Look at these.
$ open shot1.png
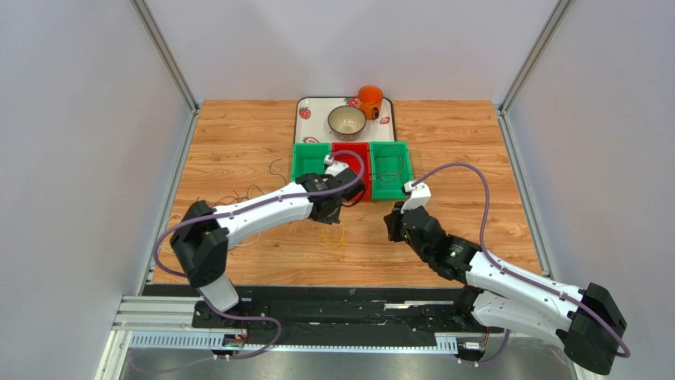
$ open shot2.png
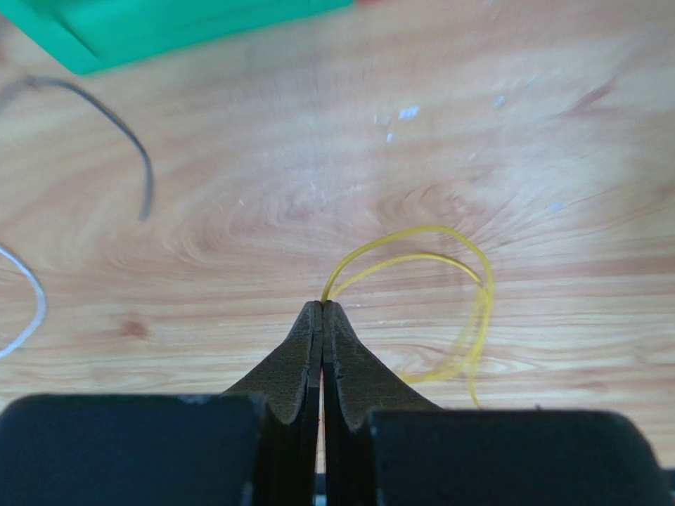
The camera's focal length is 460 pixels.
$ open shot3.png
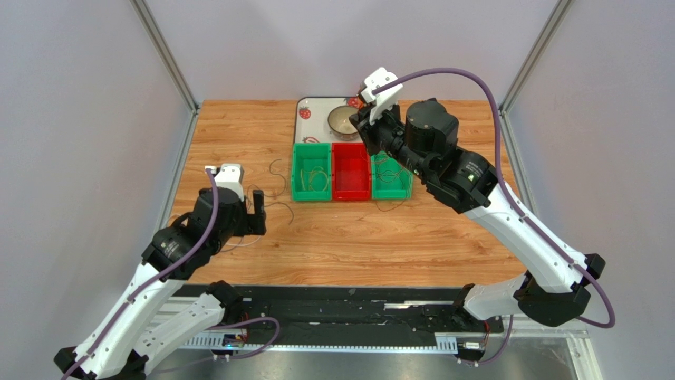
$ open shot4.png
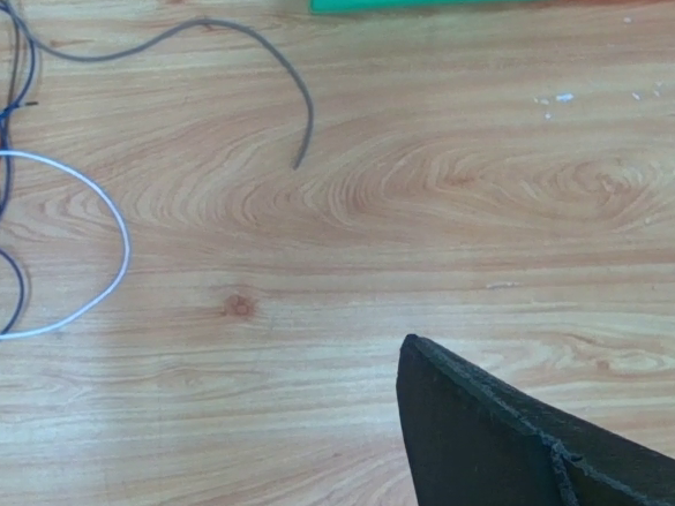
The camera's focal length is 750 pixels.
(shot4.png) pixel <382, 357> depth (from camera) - 38.0 cm
